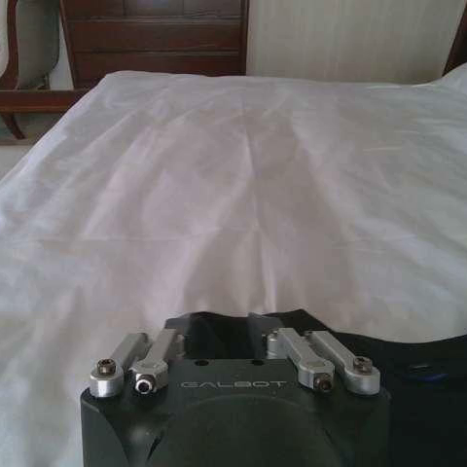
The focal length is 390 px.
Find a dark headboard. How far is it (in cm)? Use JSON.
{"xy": [167, 36], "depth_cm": 232.2}
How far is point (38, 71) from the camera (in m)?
2.477
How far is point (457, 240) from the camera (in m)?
0.430
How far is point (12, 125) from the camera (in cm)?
240.1
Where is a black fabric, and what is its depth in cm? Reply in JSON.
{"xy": [449, 386], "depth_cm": 27.3}
